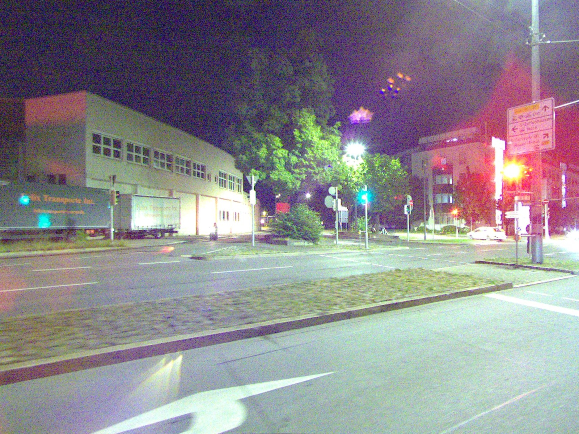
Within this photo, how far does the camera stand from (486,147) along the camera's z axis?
68.3 m

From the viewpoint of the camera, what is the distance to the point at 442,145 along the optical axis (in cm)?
7011

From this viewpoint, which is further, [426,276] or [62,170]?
[62,170]

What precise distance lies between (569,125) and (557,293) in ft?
24.9

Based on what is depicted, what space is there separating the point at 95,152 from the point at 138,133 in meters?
5.39

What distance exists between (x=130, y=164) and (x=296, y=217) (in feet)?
57.6

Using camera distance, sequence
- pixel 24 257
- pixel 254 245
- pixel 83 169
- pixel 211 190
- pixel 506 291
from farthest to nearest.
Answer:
pixel 211 190 > pixel 83 169 > pixel 254 245 > pixel 24 257 > pixel 506 291

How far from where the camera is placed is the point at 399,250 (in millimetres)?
18762

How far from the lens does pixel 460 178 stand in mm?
64662

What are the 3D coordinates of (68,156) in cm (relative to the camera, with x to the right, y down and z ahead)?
(-1803, -477, 2881)

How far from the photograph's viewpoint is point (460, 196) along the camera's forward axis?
6244cm

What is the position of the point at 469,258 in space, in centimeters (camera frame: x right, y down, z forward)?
(758, 167, 1513)

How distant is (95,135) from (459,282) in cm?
3390

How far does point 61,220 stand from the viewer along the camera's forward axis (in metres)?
23.5

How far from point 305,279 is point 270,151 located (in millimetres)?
20381

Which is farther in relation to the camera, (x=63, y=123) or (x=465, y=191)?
(x=465, y=191)

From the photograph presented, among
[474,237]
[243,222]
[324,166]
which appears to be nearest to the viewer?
[324,166]

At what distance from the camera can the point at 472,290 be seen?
764 centimetres

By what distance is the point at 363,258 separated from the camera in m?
14.4

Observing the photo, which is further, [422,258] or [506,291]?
[422,258]

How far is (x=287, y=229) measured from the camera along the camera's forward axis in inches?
991

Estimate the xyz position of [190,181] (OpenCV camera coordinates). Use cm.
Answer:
(-1192, -408, 4270)

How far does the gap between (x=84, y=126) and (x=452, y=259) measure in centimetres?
2830
